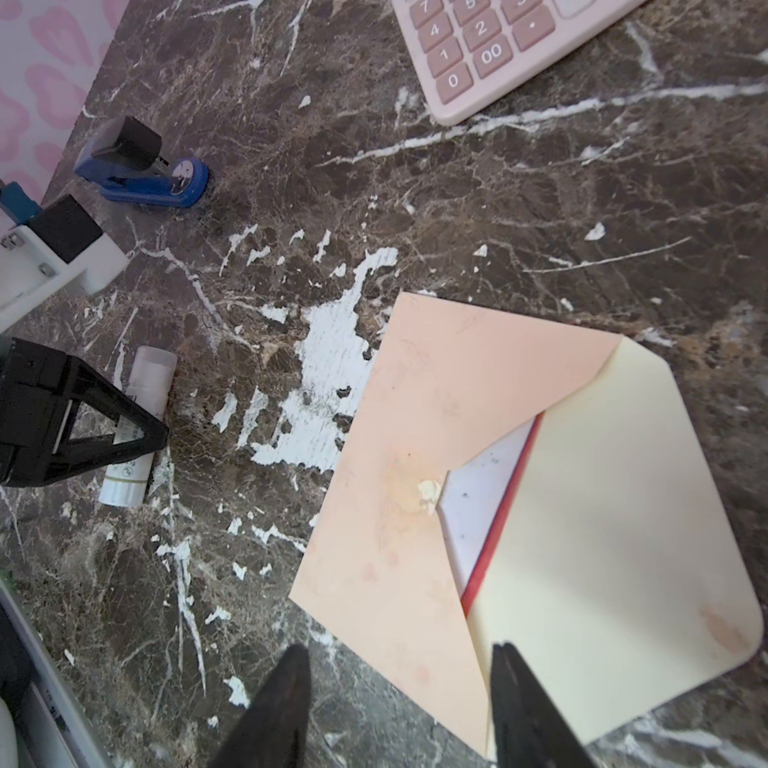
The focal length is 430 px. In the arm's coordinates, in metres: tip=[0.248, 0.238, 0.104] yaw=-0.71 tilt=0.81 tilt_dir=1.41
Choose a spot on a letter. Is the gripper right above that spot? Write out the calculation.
Letter: at (484, 491)
Where the gripper would land: (504, 558)
Gap right in the image ≈ -0.009 m
Gap up in the image ≈ 0.025 m
Image right, in the arm's axes = (cos(yaw), sin(yaw)) = (cos(-0.71), sin(-0.71)) = (0.758, -0.652)
Image up, in the arm's axes = (-sin(yaw), cos(yaw)) = (0.652, 0.758)
Move = gap right · image right + gap up · image up = -0.009 · (0.758, -0.652) + 0.025 · (0.652, 0.758) = (0.009, 0.025) m
Target = tip + move = (0.248, 0.238) + (0.009, 0.025) = (0.257, 0.263) m
Distance to move = √(0.009² + 0.025²) = 0.027 m
Lined up (within 0.02 m)? 0.027 ≥ 0.02, so no
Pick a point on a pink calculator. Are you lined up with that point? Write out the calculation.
Pink calculator: at (484, 47)
Where the gripper would land: (504, 558)
Gap right in the image ≈ 0.002 m
Gap up in the image ≈ 0.235 m
Image right, in the arm's axes = (cos(yaw), sin(yaw)) = (cos(-0.71), sin(-0.71)) = (0.758, -0.652)
Image up, in the arm's axes = (-sin(yaw), cos(yaw)) = (0.652, 0.758)
Move = gap right · image right + gap up · image up = 0.002 · (0.758, -0.652) + 0.235 · (0.652, 0.758) = (0.155, 0.177) m
Target = tip + move = (0.248, 0.238) + (0.155, 0.177) = (0.403, 0.415) m
Distance to move = √(0.155² + 0.177²) = 0.235 m
Lined up (within 0.02 m)? 0.235 ≥ 0.02, so no
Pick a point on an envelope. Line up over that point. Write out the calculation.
Envelope: at (404, 411)
Where the gripper would land: (504, 558)
Gap right in the image ≈ -0.047 m
Gap up in the image ≈ 0.061 m
Image right, in the arm's axes = (cos(yaw), sin(yaw)) = (cos(-0.71), sin(-0.71)) = (0.758, -0.652)
Image up, in the arm's axes = (-sin(yaw), cos(yaw)) = (0.652, 0.758)
Move = gap right · image right + gap up · image up = -0.047 · (0.758, -0.652) + 0.061 · (0.652, 0.758) = (0.004, 0.077) m
Target = tip + move = (0.248, 0.238) + (0.004, 0.077) = (0.252, 0.315) m
Distance to move = √(0.004² + 0.077²) = 0.077 m
Lined up before the move (within 0.02 m)? 0.077 ≥ 0.02, so no
